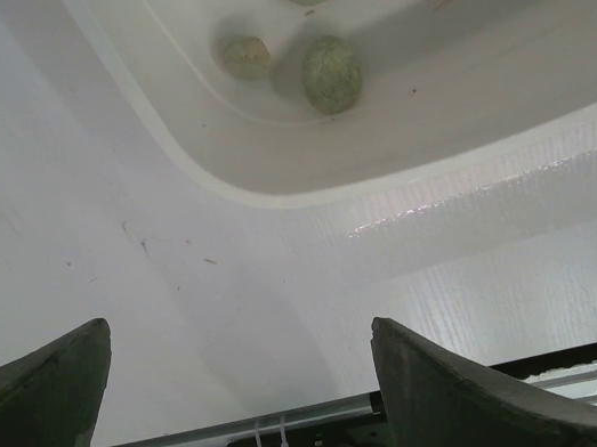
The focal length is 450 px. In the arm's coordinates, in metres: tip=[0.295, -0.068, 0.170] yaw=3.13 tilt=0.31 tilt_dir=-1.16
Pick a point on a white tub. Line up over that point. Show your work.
White tub: pixel (473, 80)
Spot straight below the gripper: (274, 166)
Error right in the picture ≈ 0.098 m
Error up in the picture ≈ 0.057 m
Picture right, in the arm's axes = (cos(yaw), sin(yaw)) = (cos(3.13), sin(3.13)) = (-1.000, 0.012)
Picture up, in the arm's axes = (-sin(yaw), cos(yaw)) = (-0.012, -1.000)
Move = error right · picture right + error up · picture up = 0.098 · (-1.000, 0.012) + 0.057 · (-0.012, -1.000) = (-0.099, -0.056) m
Target = tip + move = (0.295, -0.068) + (-0.099, -0.056) = (0.196, -0.124) m
Length of the move = √((-0.099)² + (-0.056)²) = 0.114 m
Lined up already (within 0.02 m)? 0.114 ≥ 0.02, so no
